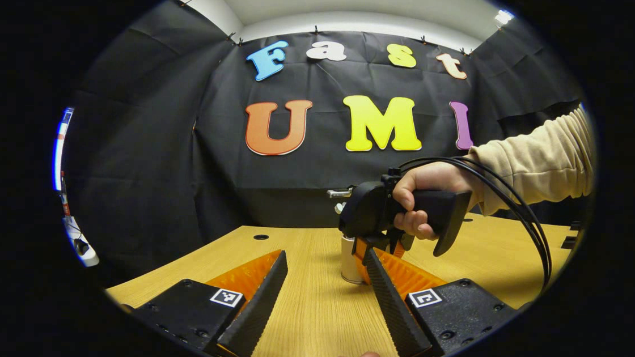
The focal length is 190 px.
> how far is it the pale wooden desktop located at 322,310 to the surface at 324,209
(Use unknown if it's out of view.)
approx. 0.516 m
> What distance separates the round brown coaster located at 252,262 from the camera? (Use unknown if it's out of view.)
unknown
